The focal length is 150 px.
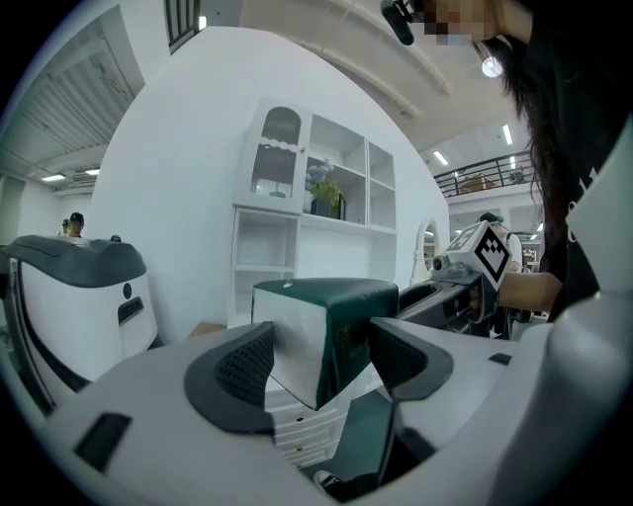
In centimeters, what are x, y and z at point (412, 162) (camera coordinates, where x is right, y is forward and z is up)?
(121.4, 155.8, 113.8)

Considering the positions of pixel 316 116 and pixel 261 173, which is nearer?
pixel 261 173

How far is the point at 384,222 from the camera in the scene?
104.7cm

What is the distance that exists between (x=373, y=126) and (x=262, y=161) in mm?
1385

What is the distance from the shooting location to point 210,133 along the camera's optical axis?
66.7 centimetres

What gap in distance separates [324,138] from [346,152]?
0.698 feet

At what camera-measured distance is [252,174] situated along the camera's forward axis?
1.867 feet

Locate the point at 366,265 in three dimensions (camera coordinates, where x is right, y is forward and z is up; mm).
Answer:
(390, 1168, -116)

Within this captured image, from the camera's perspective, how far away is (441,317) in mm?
125

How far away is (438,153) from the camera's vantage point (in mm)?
3411

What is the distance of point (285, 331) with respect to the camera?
0.079m

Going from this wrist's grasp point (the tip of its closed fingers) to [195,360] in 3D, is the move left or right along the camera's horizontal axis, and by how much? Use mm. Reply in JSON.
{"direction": "left", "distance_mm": 52}

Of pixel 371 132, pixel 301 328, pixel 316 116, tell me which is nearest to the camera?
pixel 301 328

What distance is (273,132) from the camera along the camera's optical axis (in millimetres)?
602

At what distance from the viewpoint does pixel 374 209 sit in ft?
3.709

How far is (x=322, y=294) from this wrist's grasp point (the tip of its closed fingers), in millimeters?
45

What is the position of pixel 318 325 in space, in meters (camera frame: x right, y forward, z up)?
(0.000, 0.067, -0.036)

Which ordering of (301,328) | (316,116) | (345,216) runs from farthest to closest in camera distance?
1. (345,216)
2. (316,116)
3. (301,328)

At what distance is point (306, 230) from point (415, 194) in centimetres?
148.3

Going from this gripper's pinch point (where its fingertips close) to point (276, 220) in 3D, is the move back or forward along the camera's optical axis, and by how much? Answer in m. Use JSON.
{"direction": "forward", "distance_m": 0.635}

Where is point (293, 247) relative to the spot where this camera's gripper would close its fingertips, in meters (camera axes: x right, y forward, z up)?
(-0.128, 0.597, 0.070)

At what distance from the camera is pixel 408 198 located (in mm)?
1461

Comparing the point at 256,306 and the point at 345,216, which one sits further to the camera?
the point at 345,216

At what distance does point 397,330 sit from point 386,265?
1.084 m

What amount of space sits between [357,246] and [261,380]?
1124 mm

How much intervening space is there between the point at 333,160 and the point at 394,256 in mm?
843

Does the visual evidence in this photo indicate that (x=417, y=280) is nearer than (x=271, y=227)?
No
